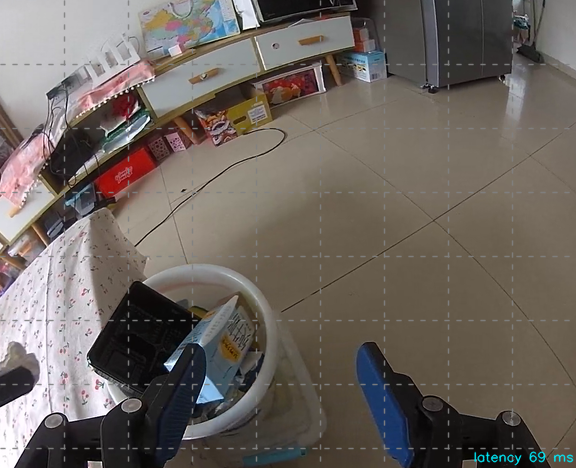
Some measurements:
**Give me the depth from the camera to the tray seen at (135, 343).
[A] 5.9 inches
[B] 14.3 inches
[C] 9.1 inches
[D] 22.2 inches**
[C] 9.1 inches

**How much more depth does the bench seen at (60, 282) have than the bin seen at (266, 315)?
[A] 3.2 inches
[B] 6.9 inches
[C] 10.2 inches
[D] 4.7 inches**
[A] 3.2 inches

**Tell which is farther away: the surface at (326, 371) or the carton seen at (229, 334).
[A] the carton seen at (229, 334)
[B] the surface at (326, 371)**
[B] the surface at (326, 371)

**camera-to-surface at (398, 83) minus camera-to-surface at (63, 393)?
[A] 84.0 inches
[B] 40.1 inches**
[B] 40.1 inches

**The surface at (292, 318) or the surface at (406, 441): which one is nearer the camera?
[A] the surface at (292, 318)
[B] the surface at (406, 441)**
[B] the surface at (406, 441)

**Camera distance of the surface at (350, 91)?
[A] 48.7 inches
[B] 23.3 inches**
[A] 48.7 inches

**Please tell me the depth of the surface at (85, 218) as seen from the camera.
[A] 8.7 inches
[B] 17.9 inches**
[B] 17.9 inches

